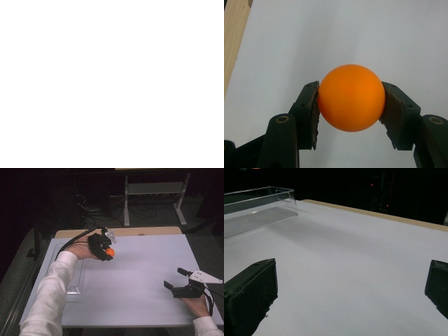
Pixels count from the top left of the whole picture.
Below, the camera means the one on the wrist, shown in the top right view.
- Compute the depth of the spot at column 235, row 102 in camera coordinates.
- 32.1 cm.
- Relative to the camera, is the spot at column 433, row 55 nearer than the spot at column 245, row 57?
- Yes.
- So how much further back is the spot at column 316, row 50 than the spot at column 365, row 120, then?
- 21.8 cm.
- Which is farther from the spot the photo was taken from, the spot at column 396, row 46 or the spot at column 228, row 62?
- The spot at column 228, row 62.
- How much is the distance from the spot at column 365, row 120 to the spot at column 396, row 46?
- 22.2 cm.
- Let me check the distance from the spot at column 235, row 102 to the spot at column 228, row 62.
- 10.4 cm.
